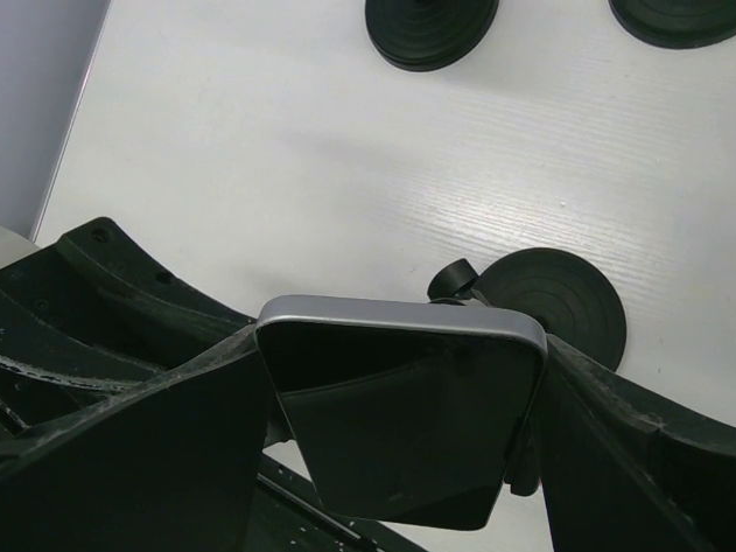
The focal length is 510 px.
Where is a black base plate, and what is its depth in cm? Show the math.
Location: (425, 32)
Endpoints: (370, 35), (483, 35)
Size in pixels = 483 − 370 = 113 px
Actual size ≈ 9.5 cm
Distance from the camera = focal length × actual size / size in pixels = 510 × 9.5 / 113 = 42.9 cm
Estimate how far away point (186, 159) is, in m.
0.499
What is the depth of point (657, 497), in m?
0.071
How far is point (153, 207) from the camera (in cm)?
51.1
